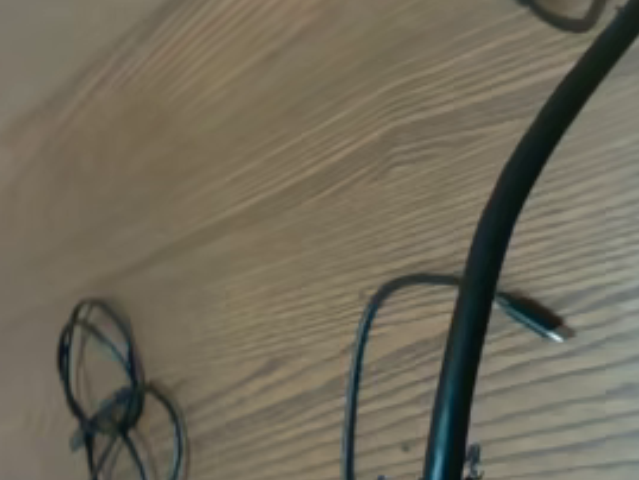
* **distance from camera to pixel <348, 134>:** 42.3 cm.
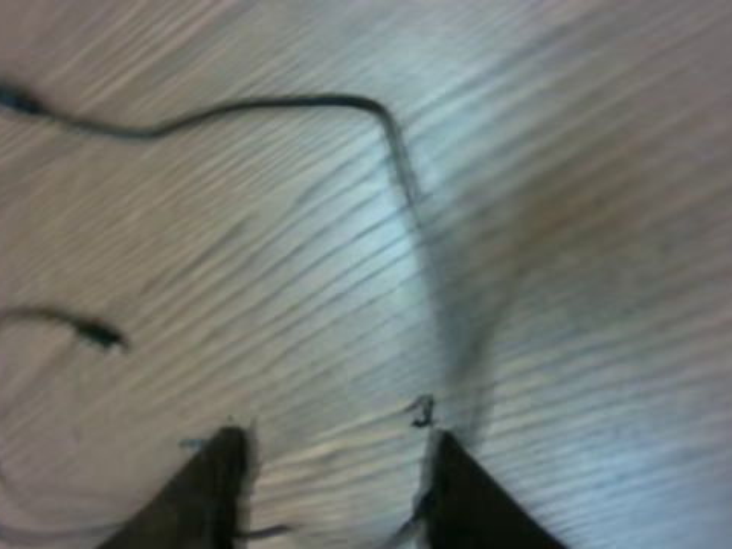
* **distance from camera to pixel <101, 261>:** 27.2 cm.
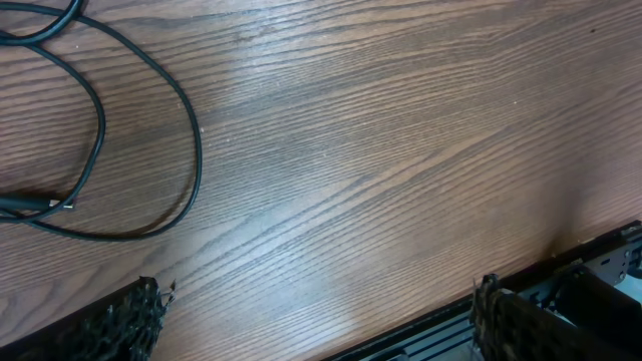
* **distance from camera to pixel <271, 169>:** 26.6 cm.
